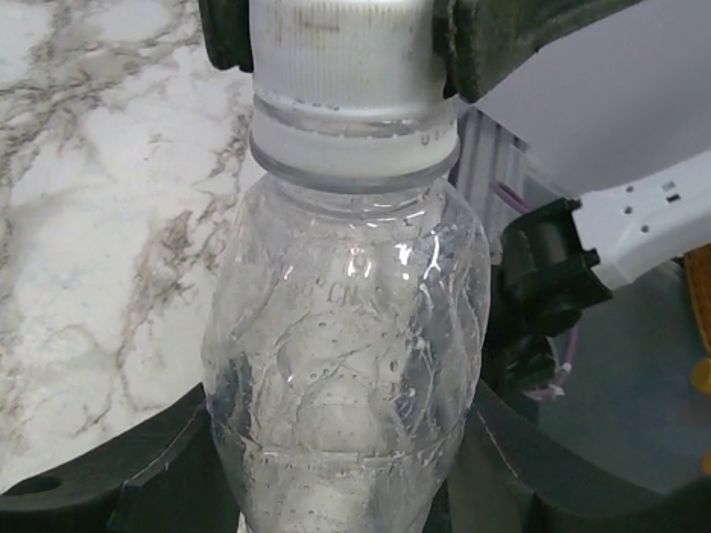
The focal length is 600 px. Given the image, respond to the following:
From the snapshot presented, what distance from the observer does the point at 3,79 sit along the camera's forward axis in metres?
0.433

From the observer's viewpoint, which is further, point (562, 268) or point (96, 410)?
point (562, 268)

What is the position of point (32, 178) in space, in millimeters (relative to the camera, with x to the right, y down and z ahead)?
(-216, -59, 406)

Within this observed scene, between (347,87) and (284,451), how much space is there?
0.186 ft

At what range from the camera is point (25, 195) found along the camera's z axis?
0.398 meters

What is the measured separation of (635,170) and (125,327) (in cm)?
63.2

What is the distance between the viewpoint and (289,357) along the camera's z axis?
9.0cm

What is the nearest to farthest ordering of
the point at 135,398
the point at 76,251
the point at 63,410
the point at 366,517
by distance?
the point at 366,517 → the point at 63,410 → the point at 135,398 → the point at 76,251

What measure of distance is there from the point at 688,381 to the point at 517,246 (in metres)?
0.399

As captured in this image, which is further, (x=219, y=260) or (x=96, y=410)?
(x=219, y=260)

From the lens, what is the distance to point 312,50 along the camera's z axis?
0.241 feet

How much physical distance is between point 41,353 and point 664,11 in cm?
63.9

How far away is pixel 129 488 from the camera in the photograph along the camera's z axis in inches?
2.84

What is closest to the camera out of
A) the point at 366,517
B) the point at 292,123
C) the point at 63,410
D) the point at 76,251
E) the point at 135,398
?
the point at 292,123

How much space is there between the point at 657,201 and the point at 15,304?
42.0 cm

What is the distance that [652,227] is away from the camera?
1.323 ft

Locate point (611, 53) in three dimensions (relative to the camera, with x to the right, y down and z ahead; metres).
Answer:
(0.279, -0.231, 0.649)

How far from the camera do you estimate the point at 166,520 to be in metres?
0.081

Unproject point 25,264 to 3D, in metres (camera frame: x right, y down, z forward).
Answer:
(-0.206, -0.001, 0.375)

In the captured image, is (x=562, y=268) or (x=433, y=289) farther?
(x=562, y=268)

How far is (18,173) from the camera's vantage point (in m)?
0.403

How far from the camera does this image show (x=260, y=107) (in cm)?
8.3

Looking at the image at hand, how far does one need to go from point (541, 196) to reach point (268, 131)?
0.696m
